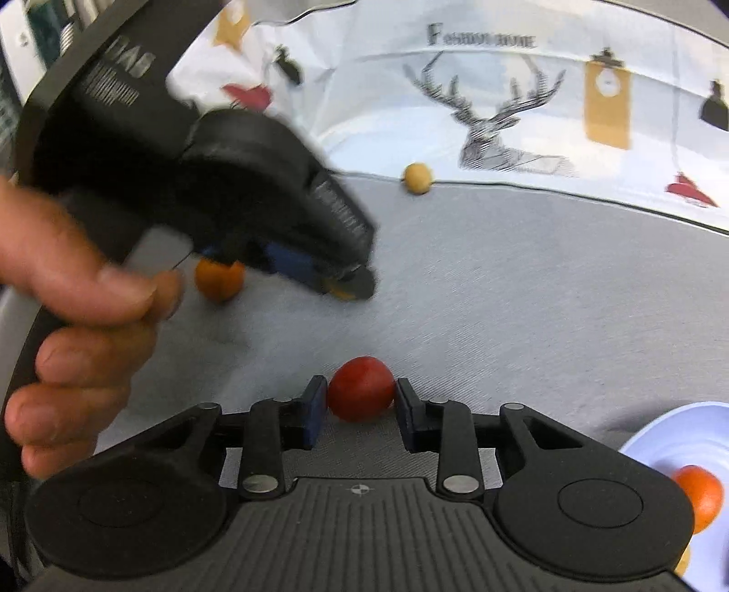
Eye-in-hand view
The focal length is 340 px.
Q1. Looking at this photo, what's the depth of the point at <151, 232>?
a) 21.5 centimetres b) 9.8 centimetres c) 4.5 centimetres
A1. b)

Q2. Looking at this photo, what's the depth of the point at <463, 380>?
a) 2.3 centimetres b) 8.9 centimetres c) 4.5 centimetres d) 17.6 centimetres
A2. d)

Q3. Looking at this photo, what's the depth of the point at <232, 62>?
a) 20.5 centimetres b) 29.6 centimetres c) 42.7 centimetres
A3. b)

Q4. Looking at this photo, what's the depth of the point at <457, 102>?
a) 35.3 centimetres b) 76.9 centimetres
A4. a)

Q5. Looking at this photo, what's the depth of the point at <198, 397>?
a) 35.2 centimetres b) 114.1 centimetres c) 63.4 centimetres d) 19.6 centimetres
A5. d)

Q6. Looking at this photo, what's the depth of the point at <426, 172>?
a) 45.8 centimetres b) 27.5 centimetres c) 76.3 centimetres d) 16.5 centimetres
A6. b)

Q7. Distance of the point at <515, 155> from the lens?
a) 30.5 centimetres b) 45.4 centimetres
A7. a)

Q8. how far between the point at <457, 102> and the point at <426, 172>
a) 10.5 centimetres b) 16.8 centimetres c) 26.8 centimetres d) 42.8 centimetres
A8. b)

